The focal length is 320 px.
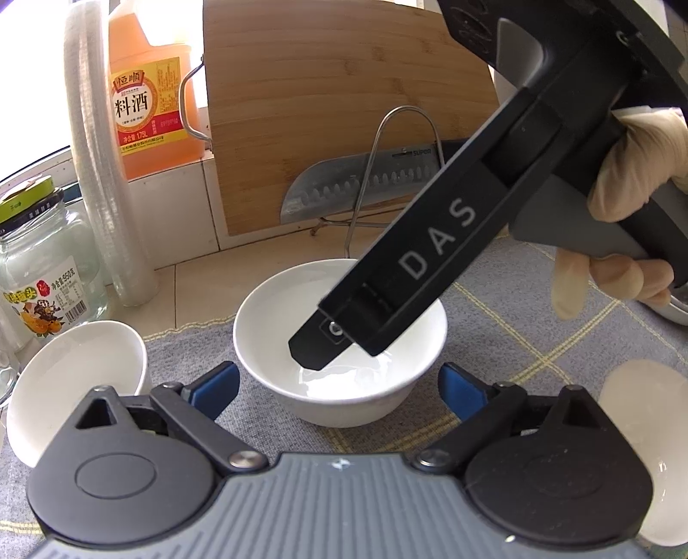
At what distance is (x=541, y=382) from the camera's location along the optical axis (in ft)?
0.582

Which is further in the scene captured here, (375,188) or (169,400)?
(375,188)

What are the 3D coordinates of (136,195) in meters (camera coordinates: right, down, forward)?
(-0.215, -0.097, 0.274)

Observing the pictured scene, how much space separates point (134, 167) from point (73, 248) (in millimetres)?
111

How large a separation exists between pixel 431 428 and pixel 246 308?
0.394 ft

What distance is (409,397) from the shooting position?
0.590ft

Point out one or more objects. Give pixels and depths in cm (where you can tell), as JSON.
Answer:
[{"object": "steel knife", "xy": [331, 188], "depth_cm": 26.7}, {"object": "wire rack", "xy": [370, 159]}, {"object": "pale flat plate", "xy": [653, 430]}, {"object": "bamboo cutting board", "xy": [326, 112], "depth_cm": 25.8}]

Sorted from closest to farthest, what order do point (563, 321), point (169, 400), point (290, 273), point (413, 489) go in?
point (413, 489) → point (169, 400) → point (290, 273) → point (563, 321)

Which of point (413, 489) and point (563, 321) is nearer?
point (413, 489)

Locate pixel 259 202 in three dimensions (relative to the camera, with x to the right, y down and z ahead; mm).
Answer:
(-69, -71, 252)

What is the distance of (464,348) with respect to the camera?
0.686ft

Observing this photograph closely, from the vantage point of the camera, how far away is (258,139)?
242 mm

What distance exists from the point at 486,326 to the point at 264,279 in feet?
0.656

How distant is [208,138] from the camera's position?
9.13 inches

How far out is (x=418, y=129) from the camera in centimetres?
28.8

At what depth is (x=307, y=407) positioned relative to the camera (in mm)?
119

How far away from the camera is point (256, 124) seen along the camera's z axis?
0.240 meters

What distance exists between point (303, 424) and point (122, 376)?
12.4 centimetres
